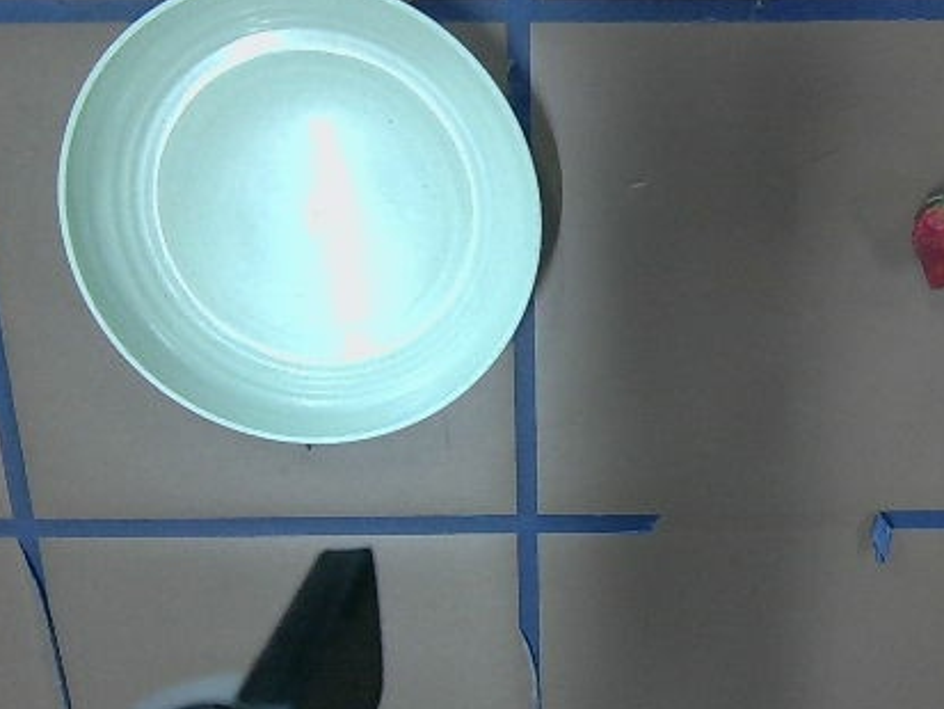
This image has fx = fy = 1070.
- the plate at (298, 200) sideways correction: left: 156 mm
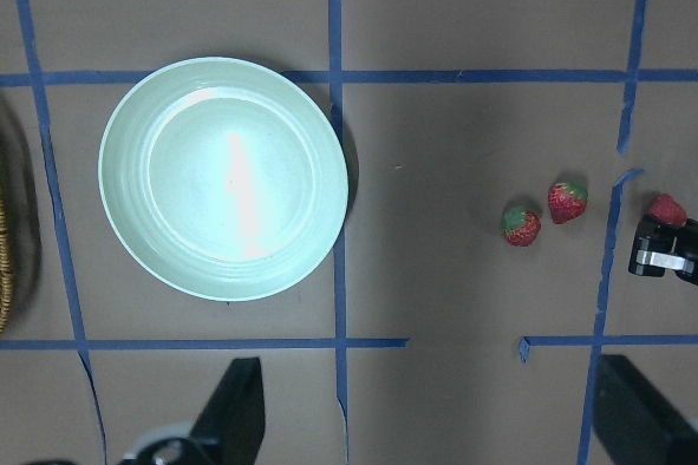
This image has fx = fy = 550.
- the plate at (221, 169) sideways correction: left: 156 mm
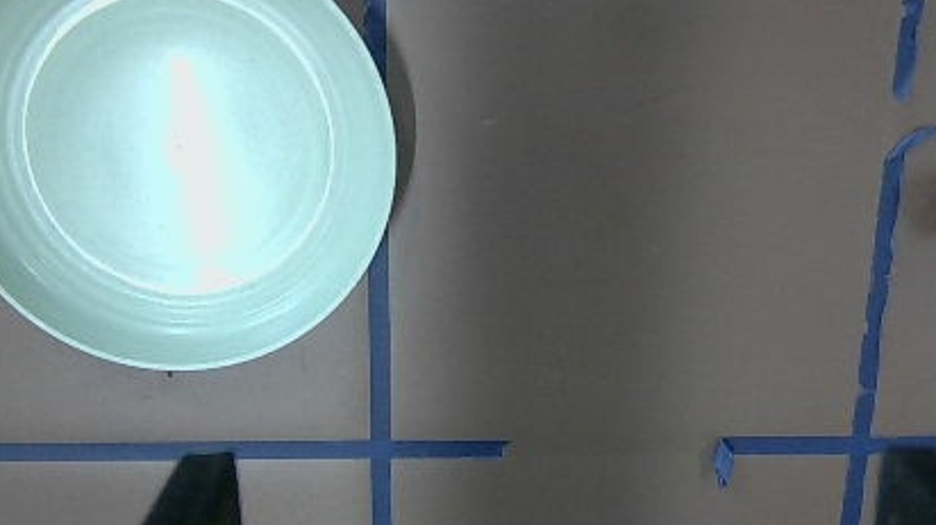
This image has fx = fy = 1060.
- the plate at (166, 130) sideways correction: left: 158 mm
